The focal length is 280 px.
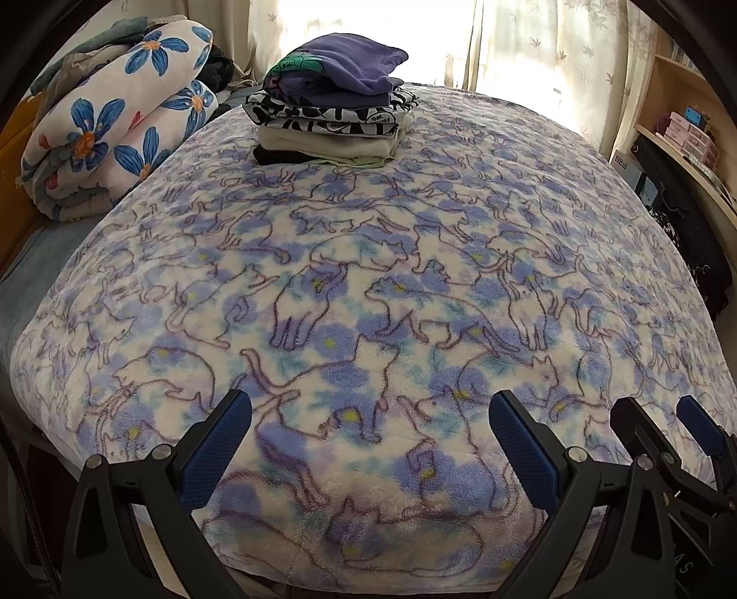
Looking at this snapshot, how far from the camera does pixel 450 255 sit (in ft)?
1.115

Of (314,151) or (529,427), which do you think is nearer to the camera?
(529,427)

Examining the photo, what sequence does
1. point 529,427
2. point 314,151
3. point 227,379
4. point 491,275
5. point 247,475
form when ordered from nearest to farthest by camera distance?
1. point 529,427
2. point 247,475
3. point 227,379
4. point 491,275
5. point 314,151

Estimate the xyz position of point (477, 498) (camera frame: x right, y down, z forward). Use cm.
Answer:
(8.2, 13.8, 16.7)

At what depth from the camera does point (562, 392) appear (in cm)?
22.8

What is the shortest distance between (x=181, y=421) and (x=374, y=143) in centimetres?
50.2

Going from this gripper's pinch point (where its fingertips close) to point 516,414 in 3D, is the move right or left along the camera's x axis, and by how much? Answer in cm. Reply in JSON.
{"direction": "right", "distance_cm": 5.5}

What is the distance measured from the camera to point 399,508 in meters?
0.165

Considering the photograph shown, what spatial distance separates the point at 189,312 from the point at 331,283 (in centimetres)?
16.3

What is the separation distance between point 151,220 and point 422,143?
0.574m

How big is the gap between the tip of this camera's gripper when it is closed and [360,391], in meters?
0.102

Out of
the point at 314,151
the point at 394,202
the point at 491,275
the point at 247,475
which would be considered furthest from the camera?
the point at 314,151

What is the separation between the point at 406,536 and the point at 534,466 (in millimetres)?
137

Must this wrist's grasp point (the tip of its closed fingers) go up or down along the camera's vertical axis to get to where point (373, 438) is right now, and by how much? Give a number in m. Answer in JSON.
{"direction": "down", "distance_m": 0.061}

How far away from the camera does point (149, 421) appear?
0.593 ft

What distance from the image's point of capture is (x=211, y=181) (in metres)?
0.452

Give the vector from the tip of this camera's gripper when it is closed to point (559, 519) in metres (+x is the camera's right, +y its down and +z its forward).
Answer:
(0.046, 0.014, -0.089)

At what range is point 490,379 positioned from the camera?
0.237 m

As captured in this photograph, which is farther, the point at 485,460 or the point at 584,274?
the point at 584,274

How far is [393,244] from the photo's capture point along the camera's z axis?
34.4 cm

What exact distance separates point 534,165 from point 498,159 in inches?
4.48

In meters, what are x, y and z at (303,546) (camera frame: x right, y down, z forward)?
(-0.044, 0.162, 0.144)

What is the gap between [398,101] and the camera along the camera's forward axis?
43.1cm

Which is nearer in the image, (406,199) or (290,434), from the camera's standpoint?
(290,434)

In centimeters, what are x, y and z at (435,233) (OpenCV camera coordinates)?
(9.3, -10.7, 36.6)

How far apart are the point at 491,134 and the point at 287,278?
68.9 cm

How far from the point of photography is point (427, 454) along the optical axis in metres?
0.193
